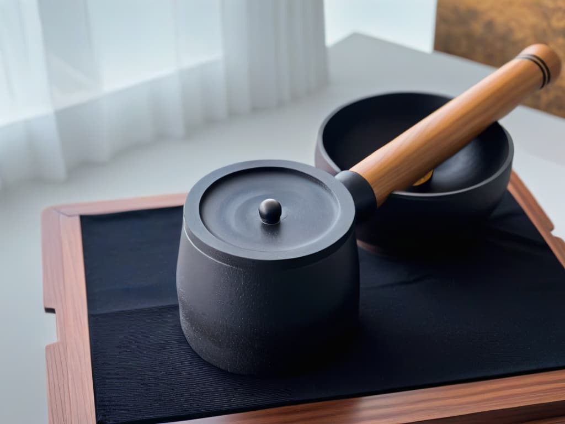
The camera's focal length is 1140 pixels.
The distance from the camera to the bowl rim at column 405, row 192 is 63 centimeters.
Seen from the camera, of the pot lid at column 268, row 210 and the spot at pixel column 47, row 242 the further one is the spot at pixel column 47, row 242.
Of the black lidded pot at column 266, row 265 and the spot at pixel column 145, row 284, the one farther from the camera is the spot at pixel column 145, row 284.
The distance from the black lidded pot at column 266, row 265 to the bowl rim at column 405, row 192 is 11 centimeters.
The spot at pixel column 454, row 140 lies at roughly 66 centimeters from the camera.
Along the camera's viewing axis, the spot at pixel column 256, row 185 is 61 centimeters out.
